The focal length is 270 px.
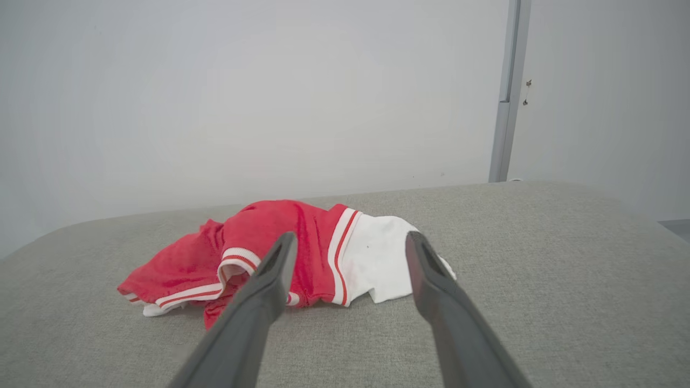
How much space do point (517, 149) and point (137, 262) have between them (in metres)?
0.750

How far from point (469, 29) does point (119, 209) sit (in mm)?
931

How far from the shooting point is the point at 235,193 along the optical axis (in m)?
0.666

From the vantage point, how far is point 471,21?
47.5 cm

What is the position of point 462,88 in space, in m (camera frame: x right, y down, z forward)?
(0.236, -0.208, 0.526)

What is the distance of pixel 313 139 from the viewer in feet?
1.944

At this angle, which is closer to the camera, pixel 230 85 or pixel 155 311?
pixel 155 311

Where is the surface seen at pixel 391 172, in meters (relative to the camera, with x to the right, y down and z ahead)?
(0.112, -0.047, 0.617)

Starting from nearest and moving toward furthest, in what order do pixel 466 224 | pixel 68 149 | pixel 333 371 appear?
pixel 333 371, pixel 466 224, pixel 68 149

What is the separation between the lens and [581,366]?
0.581ft

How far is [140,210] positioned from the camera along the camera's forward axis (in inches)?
27.84

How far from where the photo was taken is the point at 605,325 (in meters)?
0.200

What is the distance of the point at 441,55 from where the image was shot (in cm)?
50.2

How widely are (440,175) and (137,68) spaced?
2.256ft

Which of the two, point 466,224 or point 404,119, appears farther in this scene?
point 404,119

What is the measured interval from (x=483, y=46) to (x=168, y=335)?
2.090 feet

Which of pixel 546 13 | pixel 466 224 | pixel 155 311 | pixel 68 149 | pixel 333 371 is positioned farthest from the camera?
pixel 68 149

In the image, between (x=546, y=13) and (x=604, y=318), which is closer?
(x=604, y=318)

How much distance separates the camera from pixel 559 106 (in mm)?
559

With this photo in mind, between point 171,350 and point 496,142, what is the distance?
2.160 feet

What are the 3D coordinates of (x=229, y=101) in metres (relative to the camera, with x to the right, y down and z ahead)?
(-0.238, -0.194, 0.563)

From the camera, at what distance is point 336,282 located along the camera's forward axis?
9.46 inches

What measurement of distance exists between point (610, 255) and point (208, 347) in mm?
368
